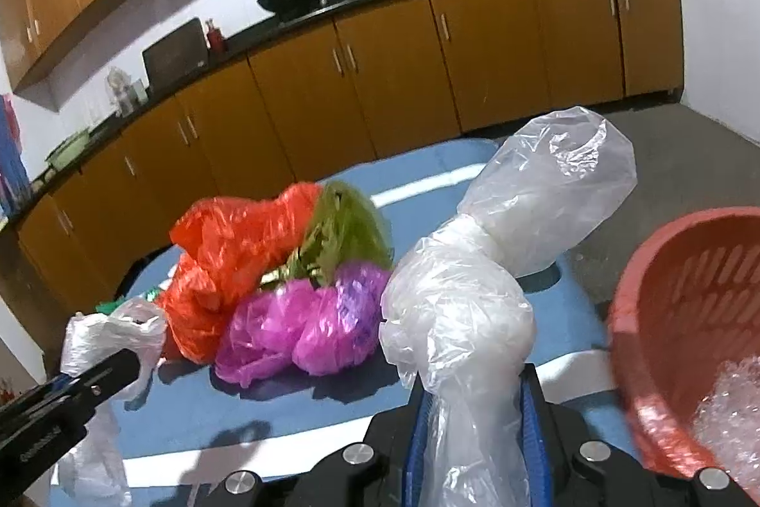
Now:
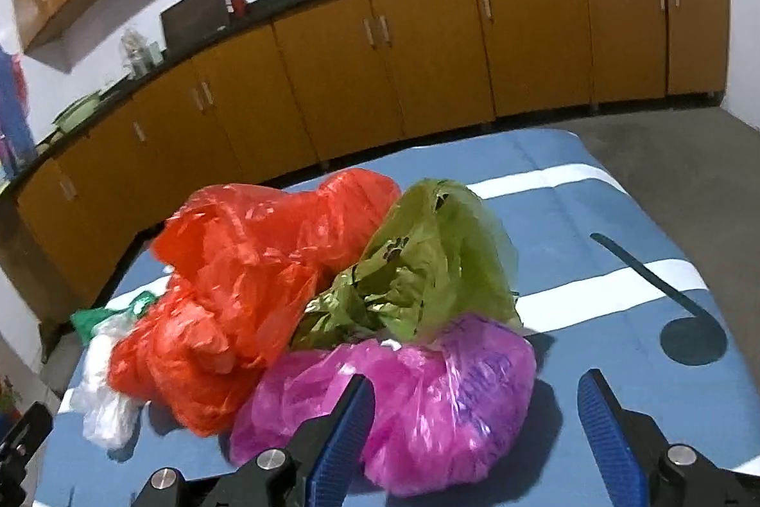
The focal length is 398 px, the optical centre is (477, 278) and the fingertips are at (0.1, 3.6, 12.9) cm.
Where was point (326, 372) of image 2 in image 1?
[271, 299]
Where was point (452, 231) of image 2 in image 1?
[344, 213]
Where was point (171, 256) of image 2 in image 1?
[181, 241]
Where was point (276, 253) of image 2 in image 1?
[249, 242]
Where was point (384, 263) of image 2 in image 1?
[314, 240]
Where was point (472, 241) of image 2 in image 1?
[360, 218]
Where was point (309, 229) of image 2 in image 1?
[271, 225]
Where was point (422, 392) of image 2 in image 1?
[323, 304]
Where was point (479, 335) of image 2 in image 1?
[358, 268]
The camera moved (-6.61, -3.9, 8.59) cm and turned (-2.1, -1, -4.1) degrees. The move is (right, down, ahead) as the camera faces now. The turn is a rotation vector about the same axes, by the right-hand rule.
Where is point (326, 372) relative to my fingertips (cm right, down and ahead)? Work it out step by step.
Same point in image 1: (271, 299)
Lens distortion: large, but it has little effect on this depth
Corrected for the turn = (271, 299) rotated by (2.1, 1, 4.1) degrees = (279, 270)
Disparity in y = 270 - 372 = -102 px
Pixels from centre = 270 - 278 = -8 px
Depth = (focal length × move down - pixels from centre × move ahead) / disparity = (398 × (-3.9) - (-8) × 8.59) / (-102) = (-1552.2 - (-68.72)) / (-102) = -1483.48 / (-102) = 14.5 cm
Right of the camera ≈ -6.0 cm
Down from the camera ≈ 3.7 cm
Offset = (right, down, depth) - fingertips = (-6.0, 3.7, 14.5) - (0.1, 3.6, 12.9) = (-6.1, 0.1, 1.6) cm
Between the fingers? no
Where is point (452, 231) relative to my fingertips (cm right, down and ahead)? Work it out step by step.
Same point in image 1: (344, 213)
Lens distortion: too large to triangulate
Depth ≈ 14.3 cm
Right of the camera = (x - centre x) × depth / focal length = (452 - 477) × 14.3 / 398 = -0.9 cm
Down from the camera = (y - centre y) × depth / focal length = (231 - 278) × 14.3 / 398 = -1.7 cm
Offset = (right, down, depth) - fingertips = (-0.9, -1.7, 14.3) - (0.1, 3.6, 12.9) = (-1.0, -5.3, 1.4) cm
Between the fingers? no
